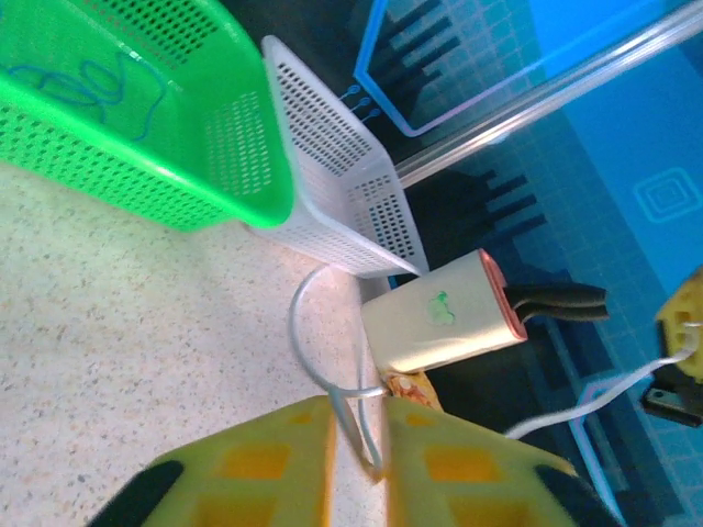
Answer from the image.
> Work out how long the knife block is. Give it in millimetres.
205 mm.
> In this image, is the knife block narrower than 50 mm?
No.
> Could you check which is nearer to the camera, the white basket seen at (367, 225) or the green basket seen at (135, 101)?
The green basket.
